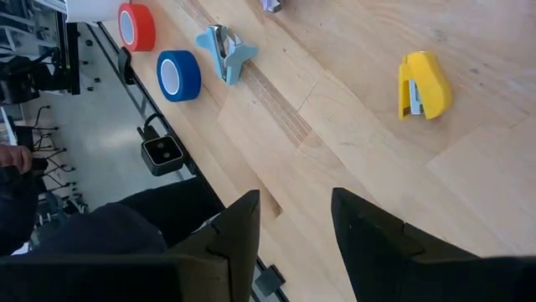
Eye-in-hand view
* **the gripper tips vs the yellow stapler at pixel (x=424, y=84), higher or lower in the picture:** lower
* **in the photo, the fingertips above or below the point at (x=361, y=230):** above
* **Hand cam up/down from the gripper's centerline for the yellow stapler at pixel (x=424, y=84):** up
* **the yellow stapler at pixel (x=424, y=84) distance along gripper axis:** 5.8cm
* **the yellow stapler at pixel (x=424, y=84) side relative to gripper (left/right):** right
